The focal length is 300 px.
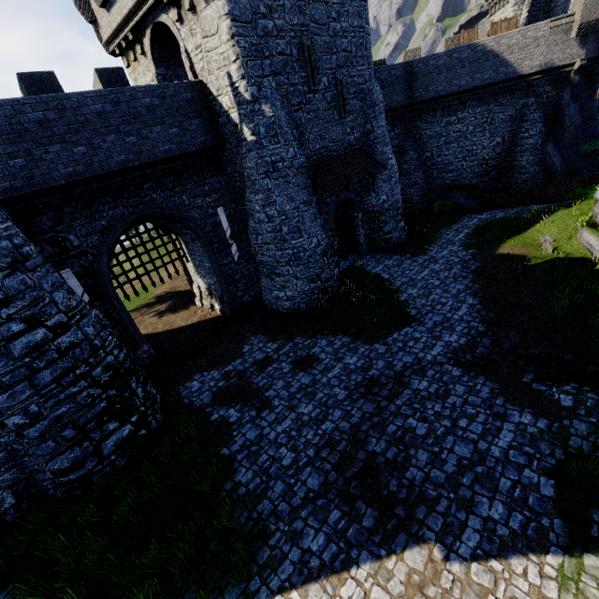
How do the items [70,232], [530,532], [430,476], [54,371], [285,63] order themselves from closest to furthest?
[530,532] → [430,476] → [54,371] → [70,232] → [285,63]

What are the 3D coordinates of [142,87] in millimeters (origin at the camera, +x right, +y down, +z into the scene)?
(-6126, -8284, 11703)

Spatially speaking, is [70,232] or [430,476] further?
[70,232]

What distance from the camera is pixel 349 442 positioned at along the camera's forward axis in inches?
340

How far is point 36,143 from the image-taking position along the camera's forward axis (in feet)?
32.4

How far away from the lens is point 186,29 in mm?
12430

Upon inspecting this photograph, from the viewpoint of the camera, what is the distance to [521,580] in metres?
5.43

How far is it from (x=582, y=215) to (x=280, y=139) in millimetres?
15474

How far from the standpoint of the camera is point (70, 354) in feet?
28.6

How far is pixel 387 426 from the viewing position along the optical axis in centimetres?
877

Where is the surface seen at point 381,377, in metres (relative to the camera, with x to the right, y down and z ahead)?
(2.93, 2.80, 10.73)

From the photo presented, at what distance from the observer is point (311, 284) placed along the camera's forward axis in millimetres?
15523

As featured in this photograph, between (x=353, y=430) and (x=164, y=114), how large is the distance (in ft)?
46.2

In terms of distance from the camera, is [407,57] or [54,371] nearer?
[54,371]

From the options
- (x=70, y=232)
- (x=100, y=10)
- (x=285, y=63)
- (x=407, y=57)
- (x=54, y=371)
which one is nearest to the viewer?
(x=54, y=371)

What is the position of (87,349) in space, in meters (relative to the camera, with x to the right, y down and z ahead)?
(-6.45, 1.52, 9.11)

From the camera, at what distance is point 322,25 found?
1399 cm

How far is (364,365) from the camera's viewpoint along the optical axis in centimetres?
1146

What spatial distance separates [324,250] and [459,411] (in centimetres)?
970

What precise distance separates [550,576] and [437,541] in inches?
73.0

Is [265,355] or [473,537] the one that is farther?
[265,355]

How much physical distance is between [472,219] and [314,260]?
13585 mm

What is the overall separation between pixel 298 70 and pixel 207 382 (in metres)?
14.4
